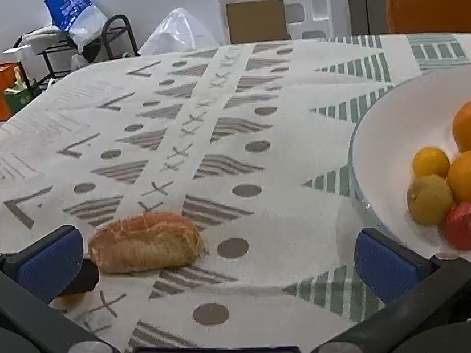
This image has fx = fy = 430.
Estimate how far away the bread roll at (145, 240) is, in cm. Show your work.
Real span: about 3.5 cm
Edge pixels: (142, 213), (149, 271)
Span in pixels = sqrt((149 - 142)^2 + (271 - 213)^2) = 58 px
Depth = focal length * real span / span in pixels = 430 * 3.5 / 58 = 25.9 cm
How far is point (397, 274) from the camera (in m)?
0.098
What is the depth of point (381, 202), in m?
0.199
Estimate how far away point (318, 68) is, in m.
0.405
